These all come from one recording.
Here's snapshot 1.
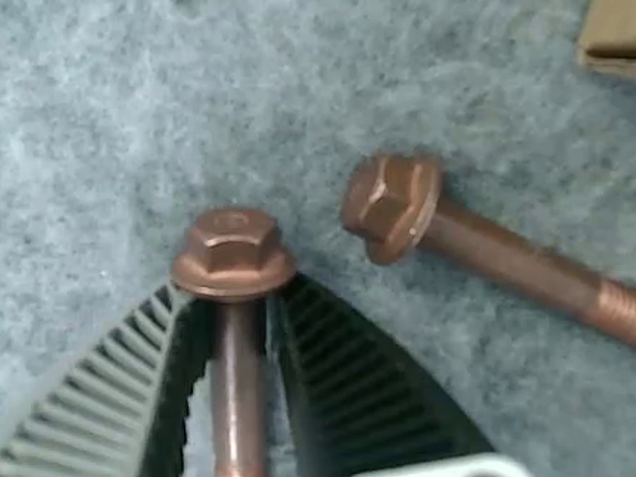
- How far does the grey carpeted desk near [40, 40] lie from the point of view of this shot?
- 4.6 in
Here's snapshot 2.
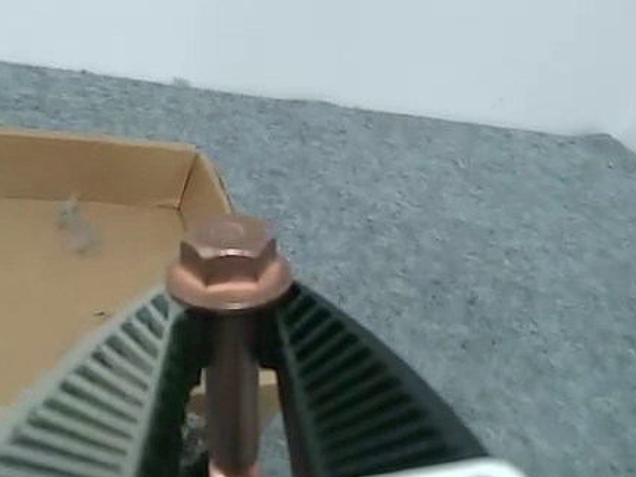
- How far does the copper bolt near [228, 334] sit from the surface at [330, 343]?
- 0.8 in
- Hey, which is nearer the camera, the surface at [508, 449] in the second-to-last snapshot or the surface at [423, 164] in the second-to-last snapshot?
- the surface at [423, 164] in the second-to-last snapshot
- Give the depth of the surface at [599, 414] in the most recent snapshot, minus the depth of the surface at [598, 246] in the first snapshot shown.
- 7.9 in
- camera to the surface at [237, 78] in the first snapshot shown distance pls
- 4.8 in
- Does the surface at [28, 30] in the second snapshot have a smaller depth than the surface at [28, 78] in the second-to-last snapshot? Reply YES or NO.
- NO
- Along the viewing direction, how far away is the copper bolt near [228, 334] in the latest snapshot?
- 4.5 in
